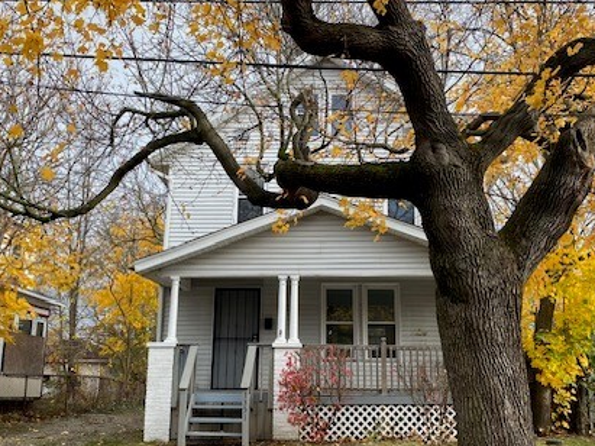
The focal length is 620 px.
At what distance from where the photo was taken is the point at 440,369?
11.9 m

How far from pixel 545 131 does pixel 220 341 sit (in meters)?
8.81

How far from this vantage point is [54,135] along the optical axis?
14834 mm

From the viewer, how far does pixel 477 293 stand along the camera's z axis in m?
5.32

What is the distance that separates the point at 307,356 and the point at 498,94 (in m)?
6.28

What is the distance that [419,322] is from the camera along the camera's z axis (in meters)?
13.8

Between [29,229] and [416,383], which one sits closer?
[416,383]

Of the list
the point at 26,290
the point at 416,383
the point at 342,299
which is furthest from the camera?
the point at 26,290

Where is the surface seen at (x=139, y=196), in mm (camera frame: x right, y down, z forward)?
(-6287, -1057, 24873)

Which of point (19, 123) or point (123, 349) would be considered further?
point (123, 349)

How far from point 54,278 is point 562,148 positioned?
14326 mm

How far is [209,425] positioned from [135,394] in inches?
610

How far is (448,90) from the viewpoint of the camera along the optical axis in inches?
501

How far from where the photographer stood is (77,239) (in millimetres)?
26042

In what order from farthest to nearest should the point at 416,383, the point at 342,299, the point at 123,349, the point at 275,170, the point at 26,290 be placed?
the point at 123,349
the point at 26,290
the point at 342,299
the point at 416,383
the point at 275,170

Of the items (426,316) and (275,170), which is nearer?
(275,170)

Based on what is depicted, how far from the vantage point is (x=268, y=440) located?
1159cm

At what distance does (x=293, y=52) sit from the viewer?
1319 centimetres

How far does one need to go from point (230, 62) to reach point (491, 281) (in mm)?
4508

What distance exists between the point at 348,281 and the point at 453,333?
8.55m

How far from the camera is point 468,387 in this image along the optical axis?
204 inches

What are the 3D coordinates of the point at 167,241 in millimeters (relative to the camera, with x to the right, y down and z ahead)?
(-3293, 463, 15748)

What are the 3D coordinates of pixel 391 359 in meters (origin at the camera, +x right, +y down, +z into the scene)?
(1.84, 2.68, 12.16)
